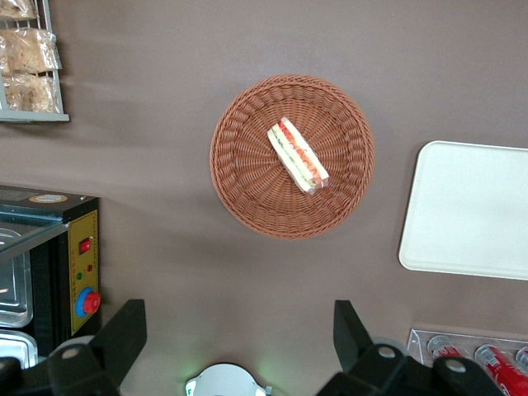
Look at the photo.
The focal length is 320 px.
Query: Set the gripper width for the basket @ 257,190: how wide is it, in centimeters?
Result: 28.9
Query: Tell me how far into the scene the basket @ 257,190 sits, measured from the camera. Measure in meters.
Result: 0.632
